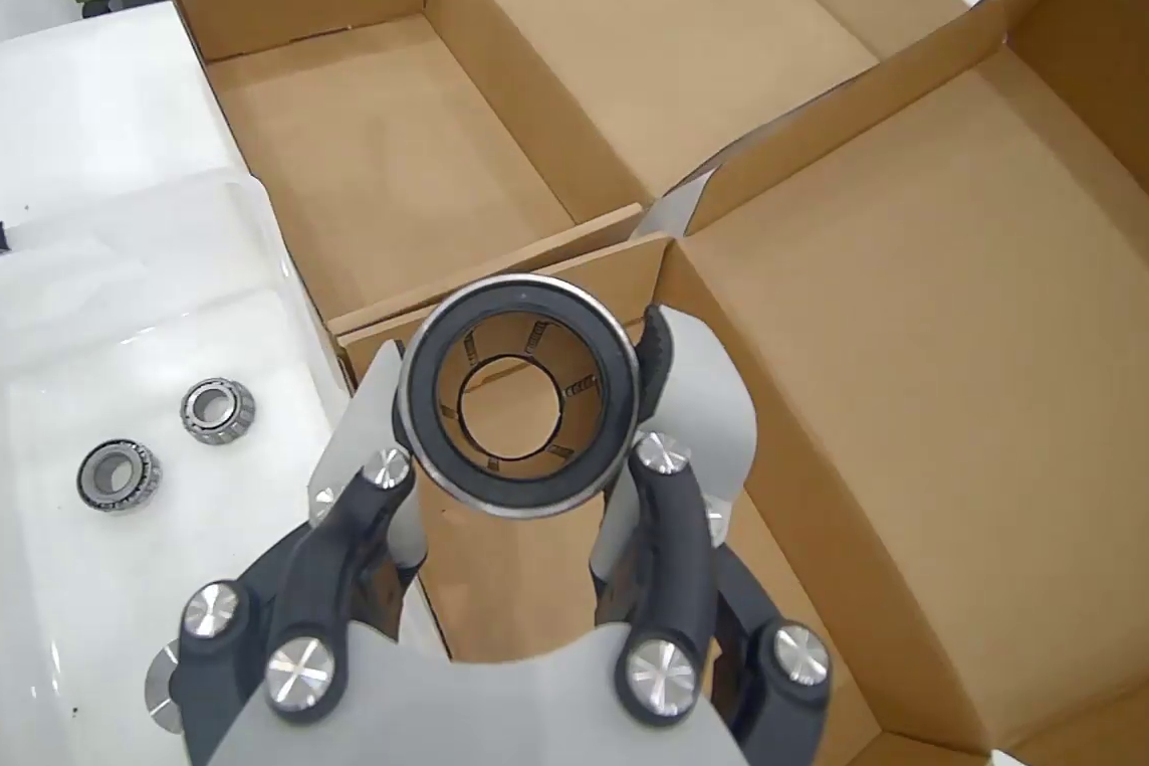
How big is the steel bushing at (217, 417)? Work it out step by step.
Real size: about 3.7 cm
Edge pixels: (217, 377), (217, 443)
Size in the image = 443 - 377 = 66 px
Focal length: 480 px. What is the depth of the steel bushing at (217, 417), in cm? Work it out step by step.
Distance from the camera = focal length * real size / size in the image = 480 * 3.7 / 66 = 26.9 cm
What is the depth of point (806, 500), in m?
0.25
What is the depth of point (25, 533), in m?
0.24
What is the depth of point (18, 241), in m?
0.21
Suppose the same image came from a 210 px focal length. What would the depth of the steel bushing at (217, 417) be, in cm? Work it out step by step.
Distance from the camera = focal length * real size / size in the image = 210 * 3.7 / 66 = 11.8 cm
